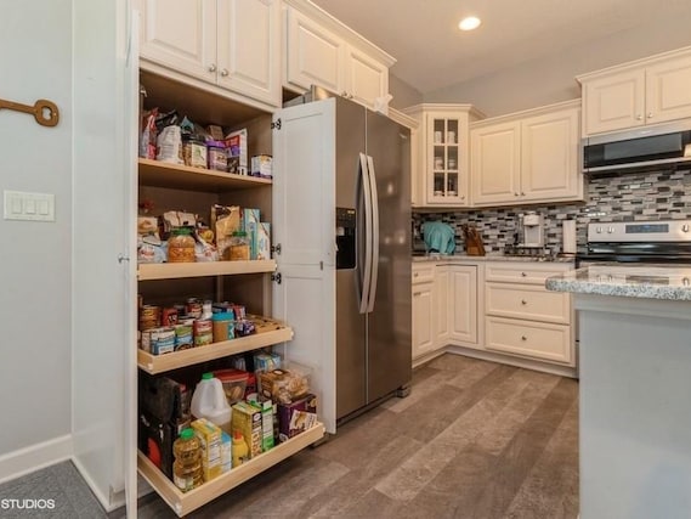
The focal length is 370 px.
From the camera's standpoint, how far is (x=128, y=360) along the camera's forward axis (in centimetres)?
123

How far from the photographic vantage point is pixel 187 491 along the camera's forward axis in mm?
1254

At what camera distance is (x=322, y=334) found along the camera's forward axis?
6.13ft

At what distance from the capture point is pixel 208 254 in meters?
1.69

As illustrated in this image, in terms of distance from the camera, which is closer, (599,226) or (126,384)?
(126,384)

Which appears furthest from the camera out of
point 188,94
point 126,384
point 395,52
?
point 395,52

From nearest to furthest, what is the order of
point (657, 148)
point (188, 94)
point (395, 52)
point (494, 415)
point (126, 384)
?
point (126, 384) < point (188, 94) < point (494, 415) < point (657, 148) < point (395, 52)

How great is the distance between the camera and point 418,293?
2955 millimetres

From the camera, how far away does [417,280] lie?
9.59 ft

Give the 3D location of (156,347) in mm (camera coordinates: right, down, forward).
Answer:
(-730, 336, 1396)

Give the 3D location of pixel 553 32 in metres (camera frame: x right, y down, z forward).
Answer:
(1.71, -1.87, 3.04)

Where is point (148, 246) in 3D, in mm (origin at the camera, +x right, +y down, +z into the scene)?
(-801, -54, 1476)

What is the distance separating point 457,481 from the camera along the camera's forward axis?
158 centimetres

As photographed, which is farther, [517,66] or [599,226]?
[517,66]

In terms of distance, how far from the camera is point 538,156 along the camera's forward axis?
10.5ft

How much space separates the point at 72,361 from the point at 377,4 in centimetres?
295

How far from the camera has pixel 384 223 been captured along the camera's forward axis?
2.22 meters

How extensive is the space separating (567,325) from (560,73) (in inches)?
89.8

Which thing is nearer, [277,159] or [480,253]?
[277,159]

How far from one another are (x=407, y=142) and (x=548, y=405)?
75.7 inches

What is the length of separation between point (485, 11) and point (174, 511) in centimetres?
351

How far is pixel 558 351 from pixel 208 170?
2.82m

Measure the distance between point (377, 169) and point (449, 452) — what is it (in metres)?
1.55
